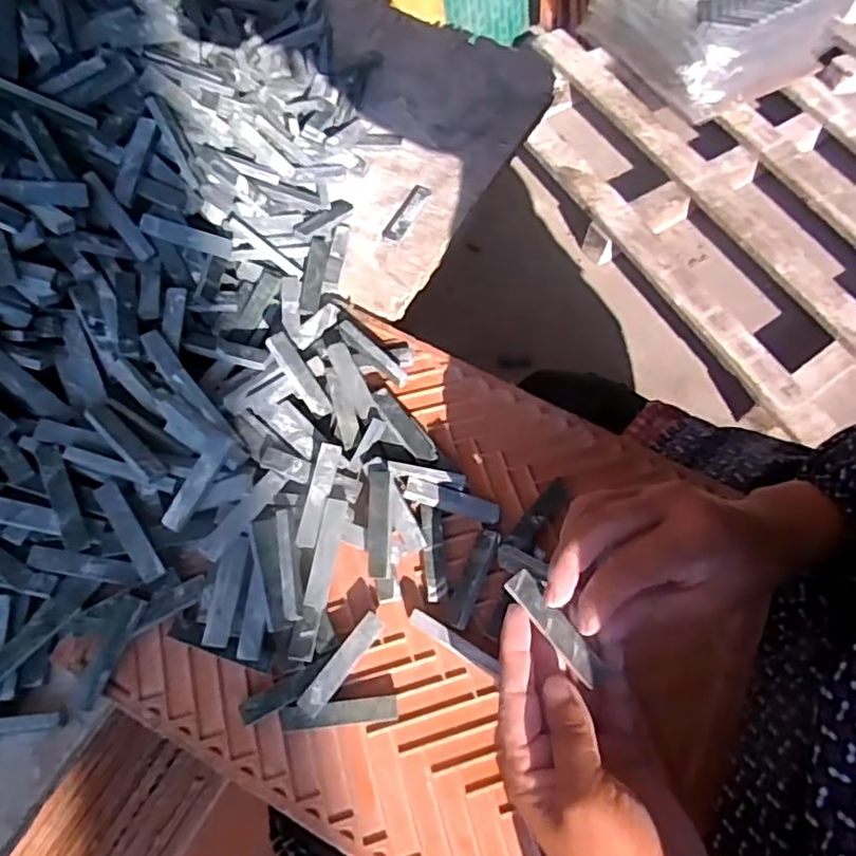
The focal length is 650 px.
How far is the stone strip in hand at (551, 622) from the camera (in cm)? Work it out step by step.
Edge pixels: (513, 574), (595, 677)
Actual span ≈ 6.5 cm
Span in pixels = sqrt((595 - 513)^2 + (677 - 574)^2) = 132 px
Distance = focal length * actual span / span in pixels = 650 * 6.5 / 132 = 32.0 cm
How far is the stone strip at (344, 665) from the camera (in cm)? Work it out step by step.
Edge pixels: (377, 618), (302, 714)
Actual span ≈ 7.0 cm
Span in pixels = sqrt((377 - 302)^2 + (714 - 618)^2) = 122 px
Distance = focal length * actual span / span in pixels = 650 * 7.0 / 122 = 37.3 cm
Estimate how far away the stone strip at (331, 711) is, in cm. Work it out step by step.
Edge pixels: (280, 719), (397, 708)
Actual span ≈ 6.5 cm
Span in pixels = sqrt((397 - 280)^2 + (719 - 708)^2) = 118 px
Distance = focal length * actual span / span in pixels = 650 * 6.5 / 118 = 35.8 cm
